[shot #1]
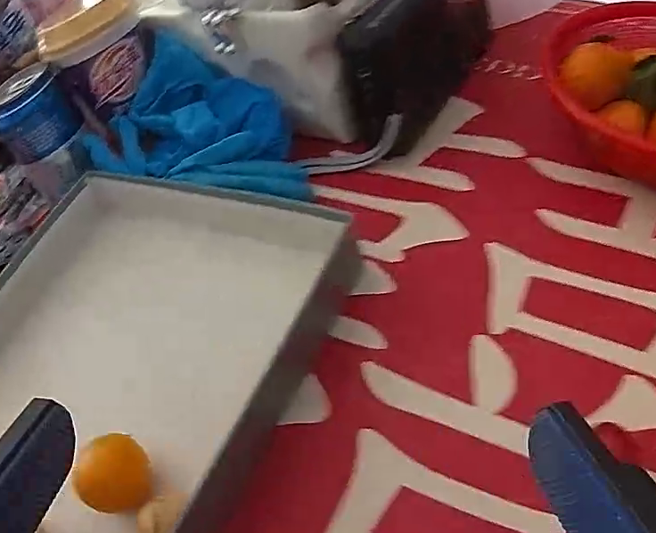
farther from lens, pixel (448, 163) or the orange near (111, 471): pixel (448, 163)
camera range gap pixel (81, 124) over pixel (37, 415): 10.4 inches
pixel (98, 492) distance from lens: 8.0 inches
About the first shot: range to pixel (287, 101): 13.6 inches
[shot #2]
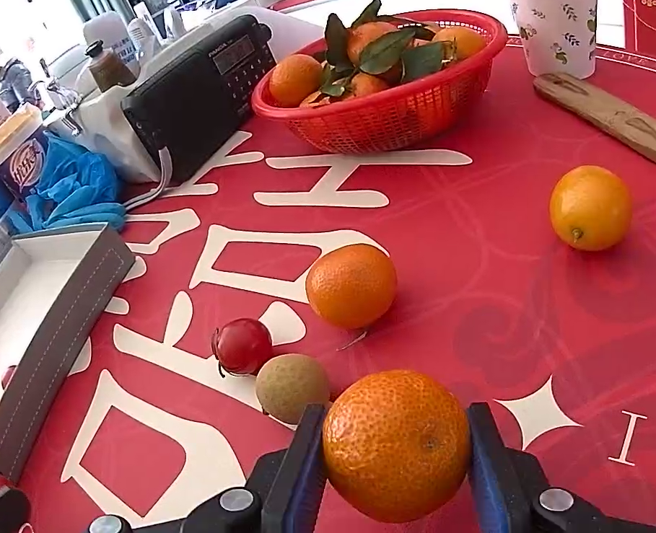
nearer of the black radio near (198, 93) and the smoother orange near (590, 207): the smoother orange
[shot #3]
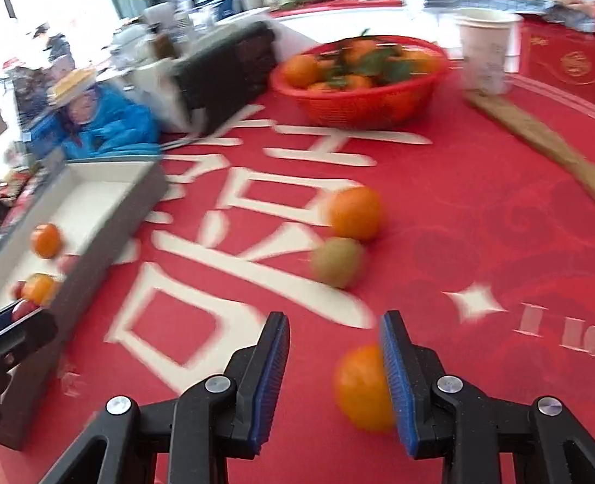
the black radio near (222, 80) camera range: 13.2 inches
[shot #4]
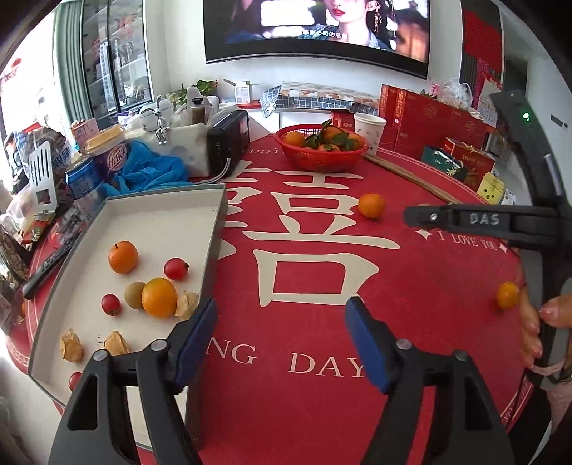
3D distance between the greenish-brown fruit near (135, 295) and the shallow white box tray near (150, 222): 5.4 inches
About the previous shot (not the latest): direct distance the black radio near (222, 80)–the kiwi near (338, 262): 10.7 inches
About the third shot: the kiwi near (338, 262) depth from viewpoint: 6.7 inches
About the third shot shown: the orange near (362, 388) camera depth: 4.1 inches
